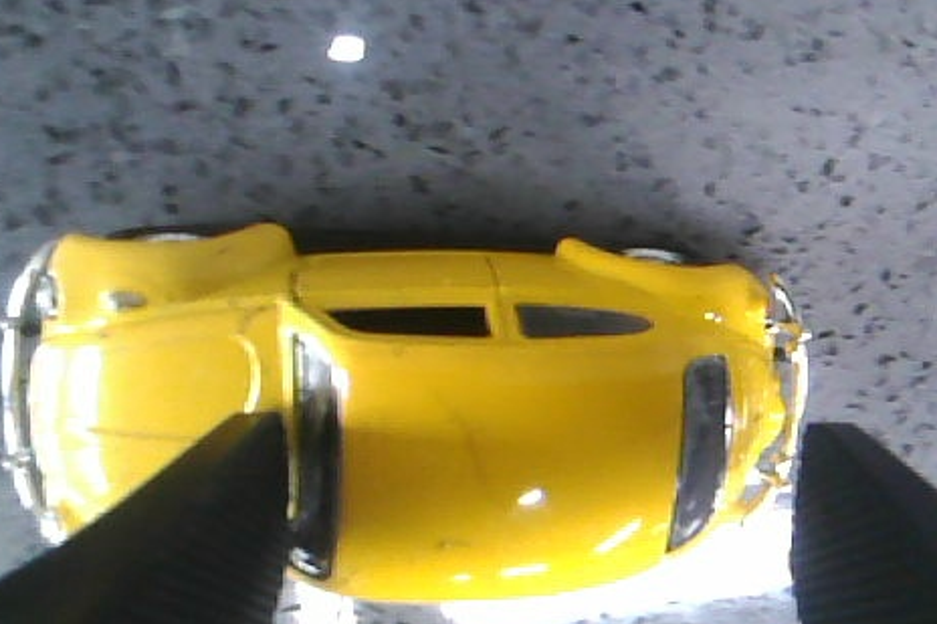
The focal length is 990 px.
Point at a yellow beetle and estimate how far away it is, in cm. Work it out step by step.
Pixel: (517, 423)
Opposite edges: (393, 598), (409, 251)
Size in the image = √((409 − 393)² + (598 − 251)²) = 347 px
Actual size ≈ 4.2 cm
Distance = focal length × actual size / size in the image = 990 × 4.2 / 347 = 12.0 cm
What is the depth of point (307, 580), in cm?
11.7
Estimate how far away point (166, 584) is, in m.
0.080
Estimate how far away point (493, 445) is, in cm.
11.5
